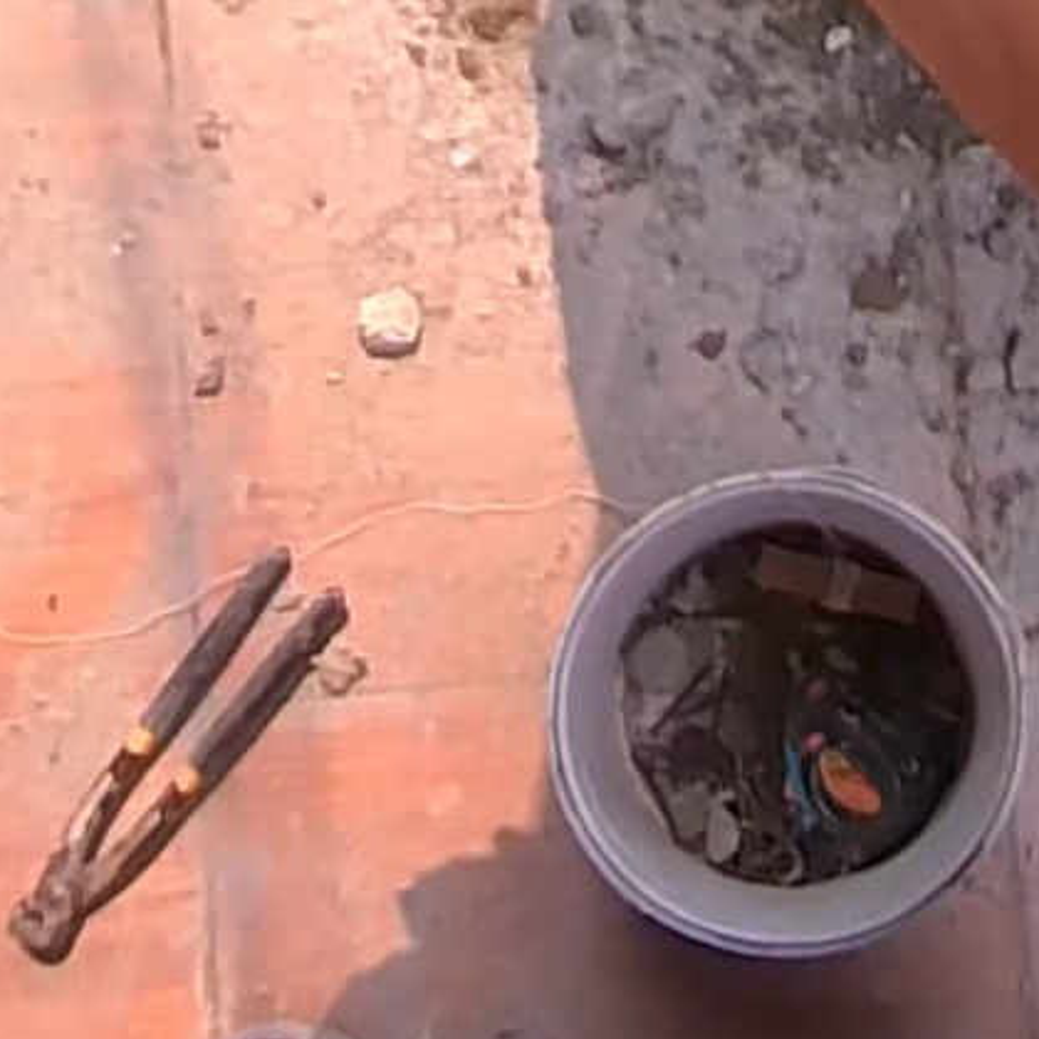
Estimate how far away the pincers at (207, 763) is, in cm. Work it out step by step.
Opposite edges: (326, 590), (38, 963)
Real span ≈ 23.0 cm
Span in pixels = √((326 − 38)² + (963 − 590)²) = 471 px
Focal length ≈ 1620 px
Distance from the camera = focal length × real span ÷ span in pixels = 1620 × 23.0 ÷ 471 = 79.1 cm
